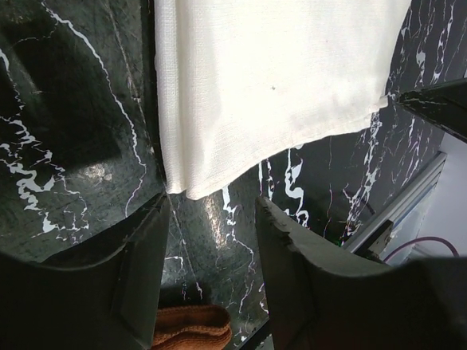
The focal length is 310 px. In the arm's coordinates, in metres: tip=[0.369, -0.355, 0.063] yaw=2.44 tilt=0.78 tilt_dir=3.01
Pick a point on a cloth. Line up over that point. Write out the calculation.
Cloth: pixel (272, 59)
Going straight down, the gripper lands at: (165, 166)
Offset right in the picture ≈ 0.079 m
Offset up in the picture ≈ 0.054 m
Picture right, in the arm's axes = (cos(yaw), sin(yaw)) = (cos(2.44), sin(2.44)) = (-0.764, 0.645)
Picture up, in the arm's axes = (-sin(yaw), cos(yaw)) = (-0.645, -0.764)
Move = offset right × picture right + offset up × picture up = 0.079 × (-0.764, 0.645) + 0.054 × (-0.645, -0.764) = (-0.095, 0.010) m
Goal = tip + move = (0.369, -0.355) + (-0.095, 0.010) = (0.274, -0.345) m
Distance to move = √((-0.095)² + 0.010²) = 0.096 m
Already lined up (within 0.02 m)? 0.096 ≥ 0.02, so no
